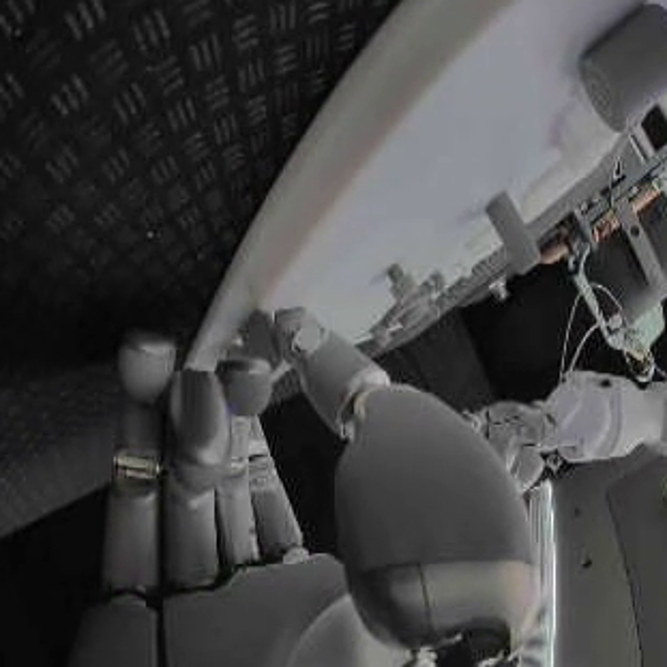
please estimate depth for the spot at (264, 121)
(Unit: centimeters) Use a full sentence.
From where the picture was taken, the spot at (264, 121) is about 6.8 centimeters away.
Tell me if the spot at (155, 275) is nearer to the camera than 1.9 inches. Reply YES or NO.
NO
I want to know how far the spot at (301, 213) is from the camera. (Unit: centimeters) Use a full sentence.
From the lens, the spot at (301, 213) is about 8.4 centimeters away.
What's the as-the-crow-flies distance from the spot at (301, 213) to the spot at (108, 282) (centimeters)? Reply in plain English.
Straight-line distance, the spot at (301, 213) to the spot at (108, 282): 6.1 centimeters.
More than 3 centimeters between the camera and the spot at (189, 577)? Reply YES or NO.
YES
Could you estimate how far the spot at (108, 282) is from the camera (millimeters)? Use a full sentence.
From where the picture was taken, the spot at (108, 282) is about 70 millimeters away.
